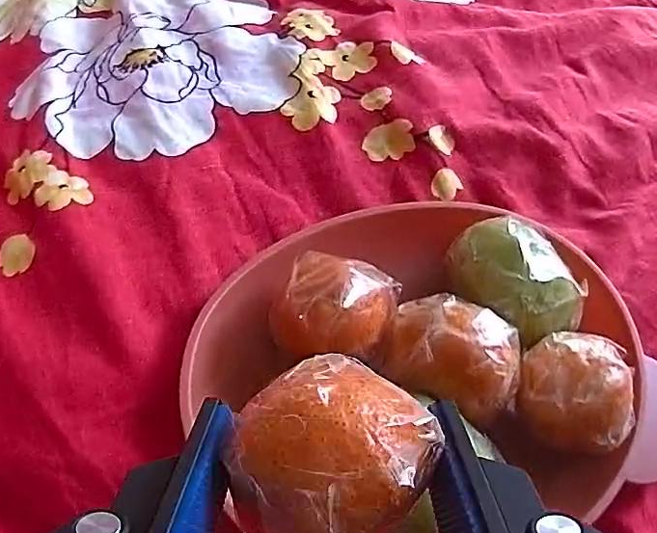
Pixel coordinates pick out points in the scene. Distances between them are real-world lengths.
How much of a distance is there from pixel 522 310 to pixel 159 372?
119 mm

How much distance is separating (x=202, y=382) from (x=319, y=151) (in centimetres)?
11.6

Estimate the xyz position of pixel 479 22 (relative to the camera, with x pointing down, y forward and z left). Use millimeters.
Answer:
(-144, 321, -88)

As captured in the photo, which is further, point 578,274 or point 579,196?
point 579,196

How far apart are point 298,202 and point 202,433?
0.483ft

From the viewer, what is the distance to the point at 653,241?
23.6 cm

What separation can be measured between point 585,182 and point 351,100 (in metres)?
0.114

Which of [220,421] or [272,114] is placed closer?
[220,421]

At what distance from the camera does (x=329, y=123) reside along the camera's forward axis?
0.256 m

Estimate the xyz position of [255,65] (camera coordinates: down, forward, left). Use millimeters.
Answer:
(-100, 283, 36)

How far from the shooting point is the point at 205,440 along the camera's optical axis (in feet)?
0.335

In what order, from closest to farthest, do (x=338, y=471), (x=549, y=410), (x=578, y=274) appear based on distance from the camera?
(x=338, y=471) → (x=549, y=410) → (x=578, y=274)

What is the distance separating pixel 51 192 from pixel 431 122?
0.536 feet

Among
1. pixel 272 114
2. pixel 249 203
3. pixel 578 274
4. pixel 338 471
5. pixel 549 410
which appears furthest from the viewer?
pixel 272 114

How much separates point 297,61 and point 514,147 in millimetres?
111

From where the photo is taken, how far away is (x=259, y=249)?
22.3 cm

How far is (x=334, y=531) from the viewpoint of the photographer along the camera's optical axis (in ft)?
0.299

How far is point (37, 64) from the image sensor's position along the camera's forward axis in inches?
11.16

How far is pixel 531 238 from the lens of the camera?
19.4cm

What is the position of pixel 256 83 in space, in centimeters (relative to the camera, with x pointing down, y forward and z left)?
(-8.8, 27.3, 3.4)

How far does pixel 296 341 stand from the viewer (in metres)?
0.183

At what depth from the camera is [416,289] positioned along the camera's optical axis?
0.211 m

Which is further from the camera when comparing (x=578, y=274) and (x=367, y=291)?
(x=578, y=274)
